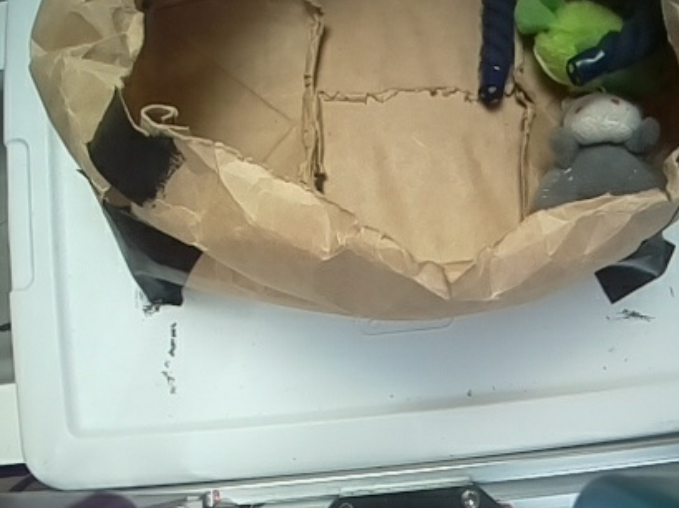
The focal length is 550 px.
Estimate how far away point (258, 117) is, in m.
0.28
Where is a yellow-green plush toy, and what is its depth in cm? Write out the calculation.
Pixel: (566, 27)
Opposite edges: (534, 55), (581, 1)
Size in the image = sqrt((581 - 534)**2 + (55 - 1)**2) = 72 px
Real size ~ 3.3 cm
Distance = focal length * real size / size in the image = 550 * 3.3 / 72 = 25.2 cm
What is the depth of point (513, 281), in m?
0.16
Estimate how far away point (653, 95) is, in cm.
23.4
